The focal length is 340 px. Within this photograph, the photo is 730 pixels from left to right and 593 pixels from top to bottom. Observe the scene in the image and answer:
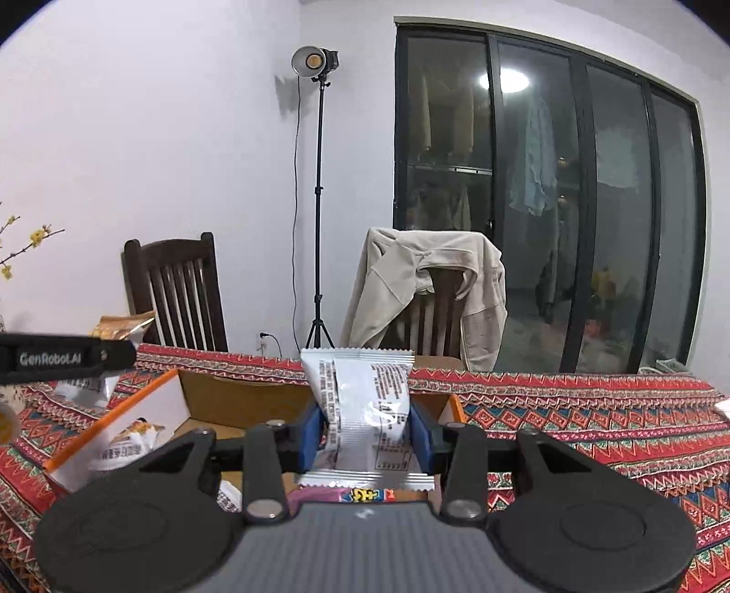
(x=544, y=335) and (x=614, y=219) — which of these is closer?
(x=614, y=219)

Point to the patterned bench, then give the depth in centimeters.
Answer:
(593, 410), 40.5 centimeters

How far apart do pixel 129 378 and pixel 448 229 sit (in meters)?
1.820

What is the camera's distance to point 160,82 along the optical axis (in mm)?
650

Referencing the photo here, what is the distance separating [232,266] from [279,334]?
0.531 metres

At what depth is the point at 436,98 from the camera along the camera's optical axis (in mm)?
1635

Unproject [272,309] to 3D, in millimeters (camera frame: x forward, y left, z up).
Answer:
(1602, 452, 96)

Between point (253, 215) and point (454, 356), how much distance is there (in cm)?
100.7

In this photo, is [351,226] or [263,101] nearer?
[263,101]

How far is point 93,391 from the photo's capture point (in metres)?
0.144

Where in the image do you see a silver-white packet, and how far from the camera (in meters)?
(365, 402), 0.126 meters

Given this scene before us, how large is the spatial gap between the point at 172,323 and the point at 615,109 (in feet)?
8.651

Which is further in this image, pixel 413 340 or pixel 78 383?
pixel 413 340

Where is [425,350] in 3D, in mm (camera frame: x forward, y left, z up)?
(1234, -220, -78)

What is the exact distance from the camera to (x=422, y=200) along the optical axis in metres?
1.871

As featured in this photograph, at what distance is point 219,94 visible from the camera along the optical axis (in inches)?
37.46

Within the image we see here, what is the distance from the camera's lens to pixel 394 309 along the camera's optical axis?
1.158m

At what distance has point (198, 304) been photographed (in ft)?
3.290

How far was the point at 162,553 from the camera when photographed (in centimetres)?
3.7
